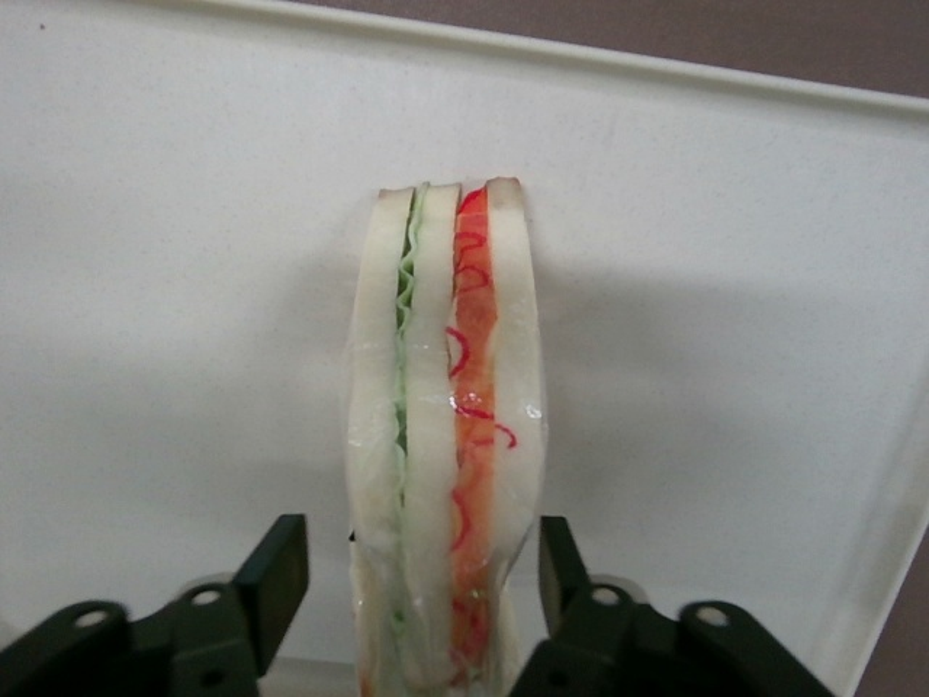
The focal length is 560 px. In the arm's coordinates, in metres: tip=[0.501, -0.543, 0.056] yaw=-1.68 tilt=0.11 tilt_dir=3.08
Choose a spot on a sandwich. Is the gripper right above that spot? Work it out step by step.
Sandwich: at (443, 421)
Where the gripper would land: (426, 536)
Error right in the image ≈ 0.007 m
Error up in the image ≈ 0.044 m
Image right, in the arm's axes = (cos(yaw), sin(yaw)) = (cos(-1.68), sin(-1.68)) = (-0.109, -0.994)
Image up, in the arm's axes = (-sin(yaw), cos(yaw)) = (0.994, -0.109)
Move = error right * image right + error up * image up = 0.007 * (-0.109, -0.994) + 0.044 * (0.994, -0.109) = (0.043, -0.012) m
New position = tip + move = (0.501, -0.543) + (0.043, -0.012) = (0.544, -0.555) m
Length of the move = sqrt(0.043^2 + (-0.012)^2) = 0.045 m
Lined up (within 0.02 m)? 0.045 >= 0.02, so no
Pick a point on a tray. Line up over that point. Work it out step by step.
Tray: at (174, 291)
Where the gripper would land: (426, 536)
Error right in the image ≈ -0.088 m
Error up in the image ≈ 0.065 m
Image right, in the arm's axes = (cos(yaw), sin(yaw)) = (cos(-1.68), sin(-1.68)) = (-0.109, -0.994)
Image up, in the arm's axes = (-sin(yaw), cos(yaw)) = (0.994, -0.109)
Move = error right * image right + error up * image up = -0.088 * (-0.109, -0.994) + 0.065 * (0.994, -0.109) = (0.074, 0.080) m
New position = tip + move = (0.501, -0.543) + (0.074, 0.080) = (0.575, -0.463) m
Length of the move = sqrt(0.074^2 + 0.080^2) = 0.109 m
Lined up already (within 0.02 m)? 0.109 >= 0.02, so no
